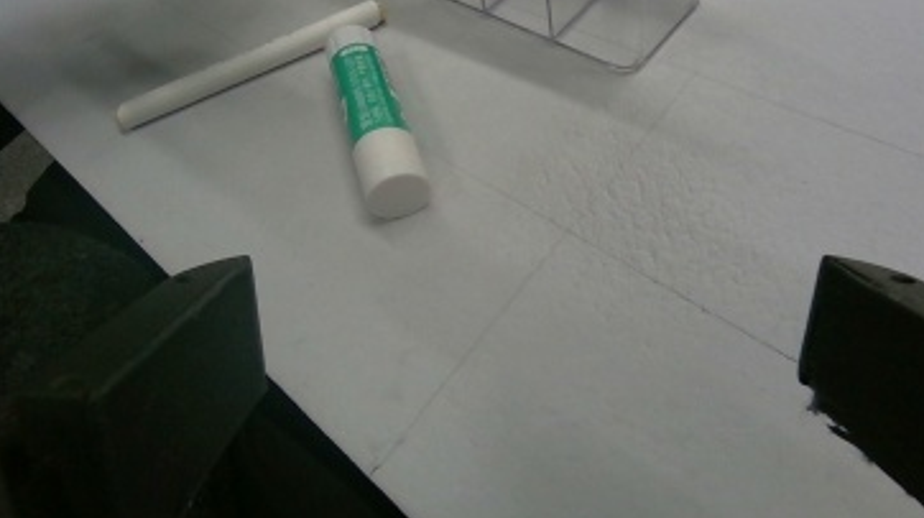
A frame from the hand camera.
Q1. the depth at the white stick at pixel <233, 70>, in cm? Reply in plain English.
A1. From the viewpoint of this photo, the white stick at pixel <233, 70> is 27.9 cm away.

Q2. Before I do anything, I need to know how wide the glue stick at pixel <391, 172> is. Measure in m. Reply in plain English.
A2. For the glue stick at pixel <391, 172>, the width is 0.021 m.

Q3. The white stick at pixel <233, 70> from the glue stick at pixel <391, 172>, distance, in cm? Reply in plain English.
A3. A straight line from the white stick at pixel <233, 70> to the glue stick at pixel <391, 172> would be 13.3 cm long.

